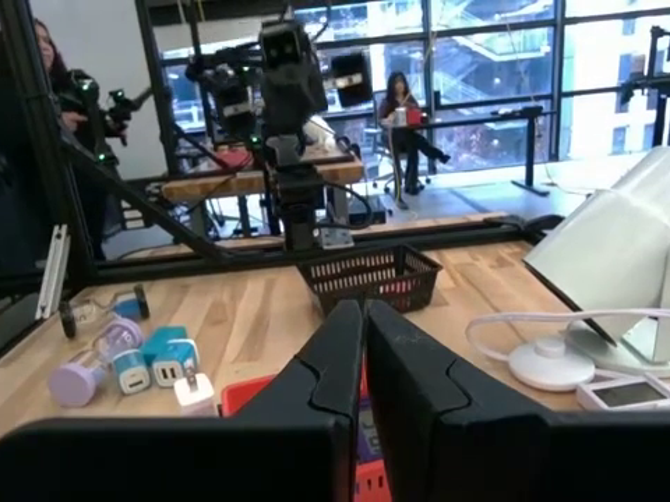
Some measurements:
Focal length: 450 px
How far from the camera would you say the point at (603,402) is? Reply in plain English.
As far as I can tell, the point at (603,402) is 34.8 centimeters from the camera.
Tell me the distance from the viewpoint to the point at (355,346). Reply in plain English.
The camera's distance to the point at (355,346) comes out to 8.0 centimeters.
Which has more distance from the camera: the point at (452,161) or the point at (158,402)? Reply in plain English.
Comparing the point at (452,161) and the point at (158,402), the more distant object is the point at (452,161).
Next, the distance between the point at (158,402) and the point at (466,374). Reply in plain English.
The straight-line distance between the point at (158,402) and the point at (466,374) is 41.3 centimeters.
